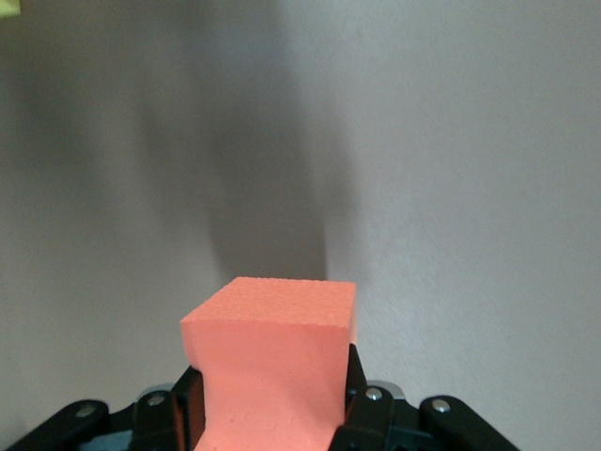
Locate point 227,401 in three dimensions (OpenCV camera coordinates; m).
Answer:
(-0.026, 0.061, 0.126)

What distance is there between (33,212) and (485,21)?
1.098ft

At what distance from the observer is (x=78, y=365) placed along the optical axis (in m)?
0.266

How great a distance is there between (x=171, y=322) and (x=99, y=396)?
82 millimetres

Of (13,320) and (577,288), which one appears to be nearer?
(577,288)

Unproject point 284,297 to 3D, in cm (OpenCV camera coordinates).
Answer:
(-0.8, 3.0, 15.6)

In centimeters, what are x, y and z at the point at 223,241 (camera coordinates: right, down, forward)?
(-5.4, 1.0, 25.0)

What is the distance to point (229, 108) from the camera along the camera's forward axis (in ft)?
0.800

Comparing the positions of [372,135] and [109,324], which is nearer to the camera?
[372,135]

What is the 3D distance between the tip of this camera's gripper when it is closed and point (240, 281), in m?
0.043

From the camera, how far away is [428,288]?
0.241 m

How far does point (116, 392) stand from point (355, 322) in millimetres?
185

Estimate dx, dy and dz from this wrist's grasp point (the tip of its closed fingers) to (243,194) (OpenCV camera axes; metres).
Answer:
(-0.029, -0.081, 0.083)

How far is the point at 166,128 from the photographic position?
0.816ft

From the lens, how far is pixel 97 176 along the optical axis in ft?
0.837

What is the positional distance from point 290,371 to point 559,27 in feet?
0.843

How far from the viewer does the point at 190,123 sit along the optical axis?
247 mm

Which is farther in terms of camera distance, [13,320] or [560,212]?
[13,320]

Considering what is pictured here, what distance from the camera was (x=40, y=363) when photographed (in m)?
0.269

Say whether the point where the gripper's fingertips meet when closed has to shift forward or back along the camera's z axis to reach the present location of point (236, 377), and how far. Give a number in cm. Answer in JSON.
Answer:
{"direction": "back", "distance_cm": 3.8}

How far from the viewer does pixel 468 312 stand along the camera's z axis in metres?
0.239

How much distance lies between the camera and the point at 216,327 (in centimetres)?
12.5

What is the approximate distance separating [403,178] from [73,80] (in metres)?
0.237

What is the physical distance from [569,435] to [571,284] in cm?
10.1

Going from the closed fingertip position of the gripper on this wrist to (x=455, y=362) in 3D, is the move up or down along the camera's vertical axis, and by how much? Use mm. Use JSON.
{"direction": "down", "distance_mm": 31}
